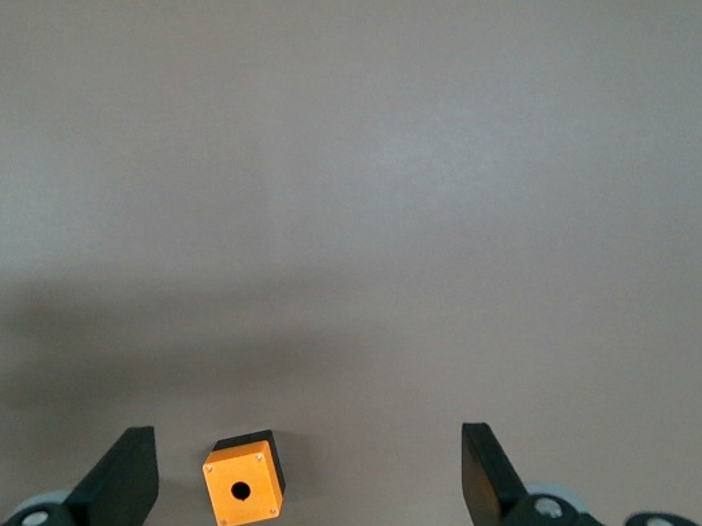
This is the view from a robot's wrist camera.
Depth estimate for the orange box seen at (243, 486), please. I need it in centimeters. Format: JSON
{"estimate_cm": 60.2}
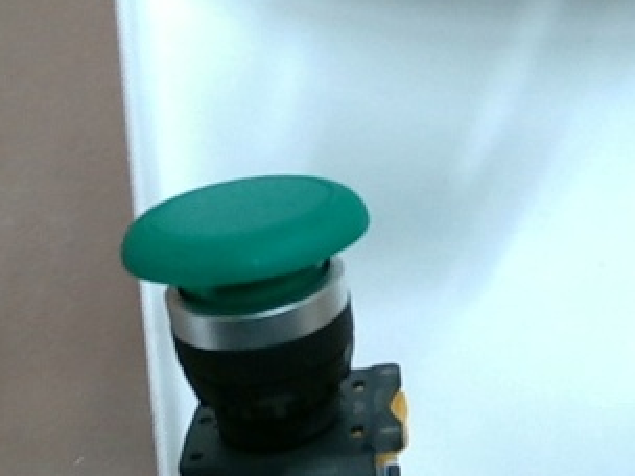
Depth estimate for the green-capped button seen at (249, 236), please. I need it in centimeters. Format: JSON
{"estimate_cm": 12.4}
